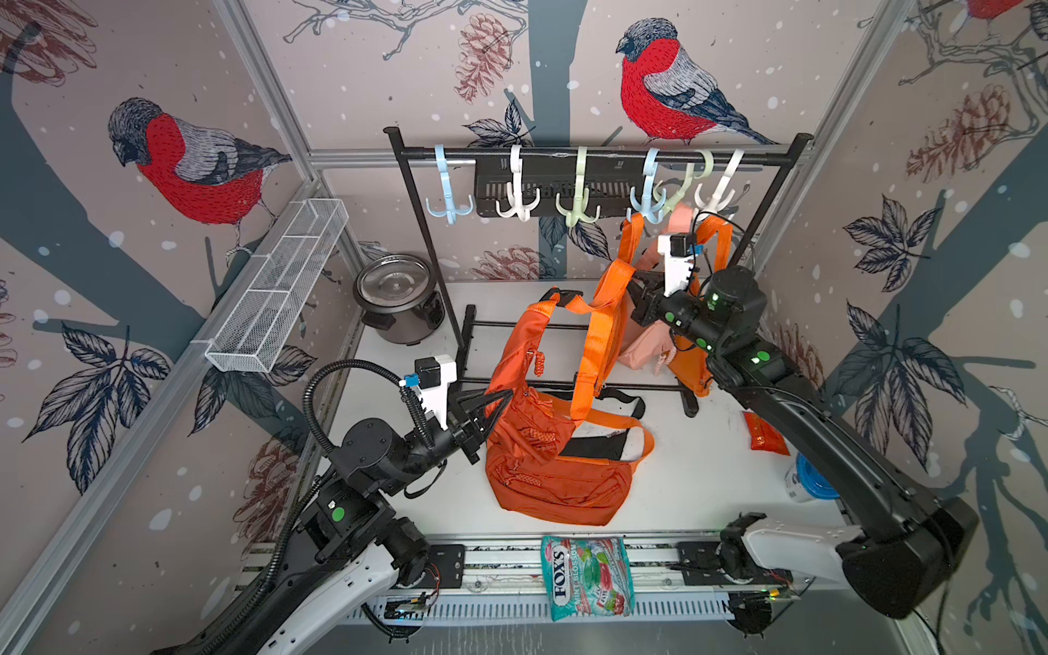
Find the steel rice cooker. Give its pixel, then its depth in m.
(398, 297), 0.984 m
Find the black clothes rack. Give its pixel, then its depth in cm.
(754, 148), 93.6 cm
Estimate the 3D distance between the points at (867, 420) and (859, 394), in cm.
5.1
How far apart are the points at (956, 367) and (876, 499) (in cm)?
37.4
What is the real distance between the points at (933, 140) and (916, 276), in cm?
21.9
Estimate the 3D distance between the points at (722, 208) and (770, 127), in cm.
36.9
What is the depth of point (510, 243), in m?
1.181
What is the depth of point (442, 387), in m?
0.504
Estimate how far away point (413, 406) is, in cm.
48.8
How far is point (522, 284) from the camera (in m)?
1.272
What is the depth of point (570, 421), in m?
0.710
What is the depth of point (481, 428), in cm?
54.8
